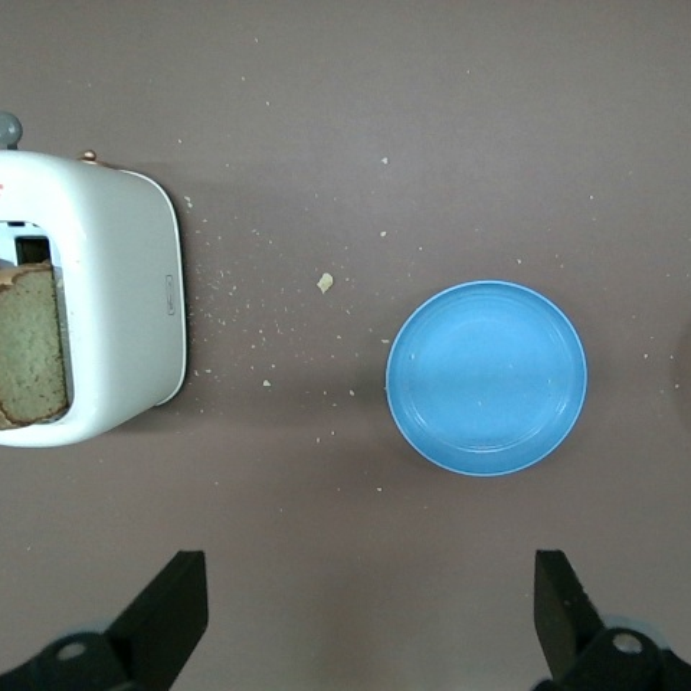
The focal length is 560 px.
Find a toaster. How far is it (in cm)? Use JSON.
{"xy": [84, 215], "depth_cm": 40.3}
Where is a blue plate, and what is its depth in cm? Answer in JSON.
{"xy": [487, 359], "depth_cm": 56.8}
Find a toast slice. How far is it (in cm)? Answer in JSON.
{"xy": [5, 315], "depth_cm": 35.8}
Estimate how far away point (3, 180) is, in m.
0.391
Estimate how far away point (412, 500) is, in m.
0.600
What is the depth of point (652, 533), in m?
0.603
